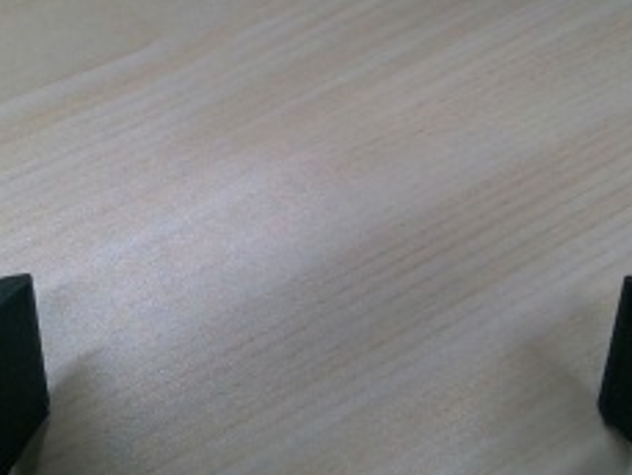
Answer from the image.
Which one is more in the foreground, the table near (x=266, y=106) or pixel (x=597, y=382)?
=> Pixel (x=597, y=382)
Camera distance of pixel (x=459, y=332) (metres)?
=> 0.124 m
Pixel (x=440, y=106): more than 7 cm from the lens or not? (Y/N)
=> Y
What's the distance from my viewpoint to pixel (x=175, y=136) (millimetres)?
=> 143 mm
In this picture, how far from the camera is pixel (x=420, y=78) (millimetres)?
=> 158 mm
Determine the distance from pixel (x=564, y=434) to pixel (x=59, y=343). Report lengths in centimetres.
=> 10.0 cm
